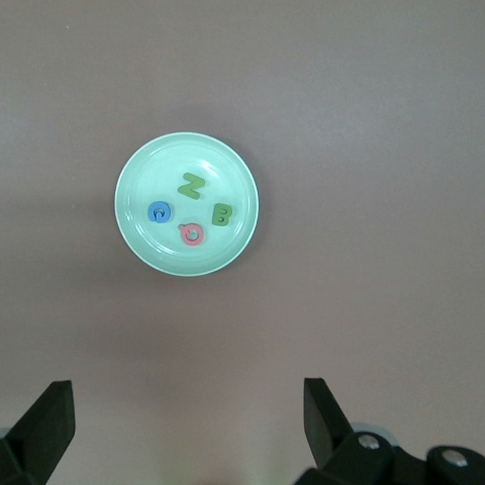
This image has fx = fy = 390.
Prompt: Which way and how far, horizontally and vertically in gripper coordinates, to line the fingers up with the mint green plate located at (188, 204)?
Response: Left by 2.3 centimeters / up by 7.0 centimeters.

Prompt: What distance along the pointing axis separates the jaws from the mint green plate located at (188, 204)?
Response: 40.6 centimeters.

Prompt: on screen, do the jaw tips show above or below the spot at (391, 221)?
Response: Below.

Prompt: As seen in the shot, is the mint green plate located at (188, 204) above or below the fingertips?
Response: Above.

